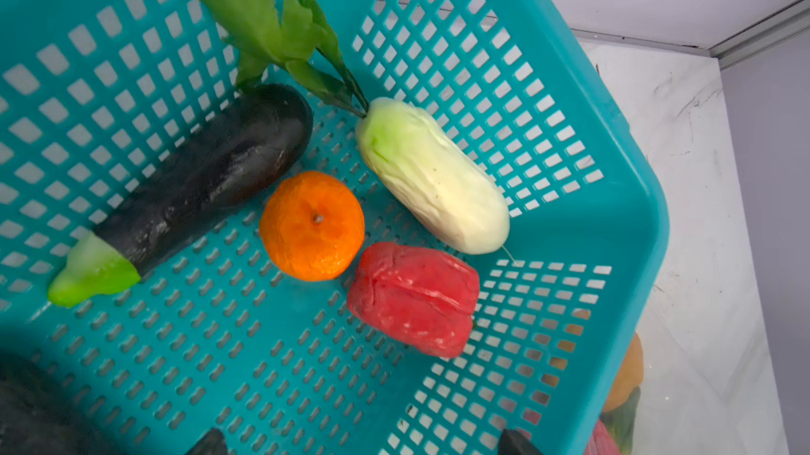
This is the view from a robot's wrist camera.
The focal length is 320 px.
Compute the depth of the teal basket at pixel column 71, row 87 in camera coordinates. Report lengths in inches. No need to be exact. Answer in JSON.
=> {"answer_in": 4}
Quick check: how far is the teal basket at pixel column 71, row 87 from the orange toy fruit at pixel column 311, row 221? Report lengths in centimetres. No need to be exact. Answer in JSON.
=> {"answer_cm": 10}
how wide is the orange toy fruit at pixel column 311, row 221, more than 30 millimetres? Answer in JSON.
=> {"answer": true}
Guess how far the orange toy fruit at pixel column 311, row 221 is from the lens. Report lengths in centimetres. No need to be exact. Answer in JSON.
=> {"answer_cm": 17}
